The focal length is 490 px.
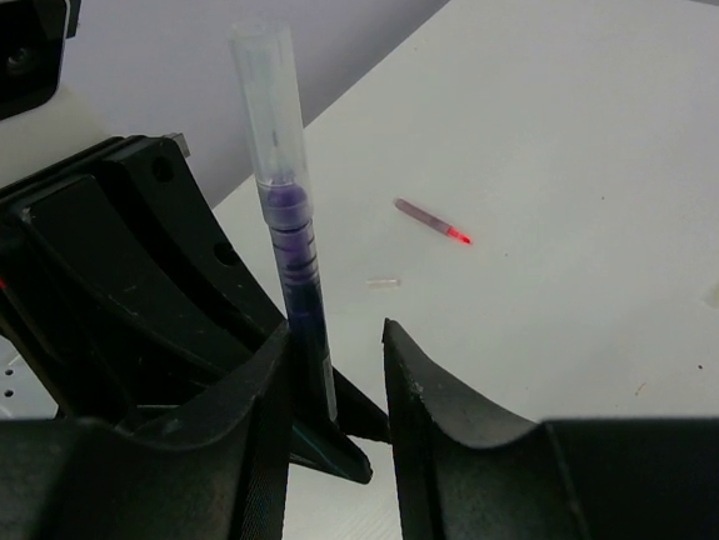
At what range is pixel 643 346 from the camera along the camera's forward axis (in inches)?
15.57

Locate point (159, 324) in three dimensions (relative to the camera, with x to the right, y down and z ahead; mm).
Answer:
(-56, 15, 135)

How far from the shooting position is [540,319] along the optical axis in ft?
1.431

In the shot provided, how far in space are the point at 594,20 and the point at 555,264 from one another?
0.346m

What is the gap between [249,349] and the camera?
0.492 feet

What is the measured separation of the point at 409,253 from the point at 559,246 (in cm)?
14.7

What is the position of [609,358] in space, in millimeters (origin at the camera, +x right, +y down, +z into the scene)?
(203, 72, 401)

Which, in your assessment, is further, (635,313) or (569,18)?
(569,18)

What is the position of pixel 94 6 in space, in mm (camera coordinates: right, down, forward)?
(-283, -282, 506)

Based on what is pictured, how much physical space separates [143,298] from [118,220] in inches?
0.92

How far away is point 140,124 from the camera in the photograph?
605 millimetres

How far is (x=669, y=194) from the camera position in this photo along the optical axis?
0.451 m

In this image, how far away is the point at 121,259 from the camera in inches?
5.28

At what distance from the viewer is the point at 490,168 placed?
1.763ft

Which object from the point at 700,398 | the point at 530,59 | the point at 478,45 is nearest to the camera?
the point at 700,398

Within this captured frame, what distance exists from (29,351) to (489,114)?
0.546m

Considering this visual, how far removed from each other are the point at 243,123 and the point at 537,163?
1.323 feet

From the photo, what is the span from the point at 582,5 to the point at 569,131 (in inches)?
8.45

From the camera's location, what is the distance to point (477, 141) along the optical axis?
56.3 cm

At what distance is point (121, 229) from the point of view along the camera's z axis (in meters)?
0.136

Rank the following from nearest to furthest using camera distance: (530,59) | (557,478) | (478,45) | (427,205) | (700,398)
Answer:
(557,478) → (700,398) → (427,205) → (530,59) → (478,45)

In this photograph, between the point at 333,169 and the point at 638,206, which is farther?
the point at 333,169

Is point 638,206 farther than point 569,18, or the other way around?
point 569,18
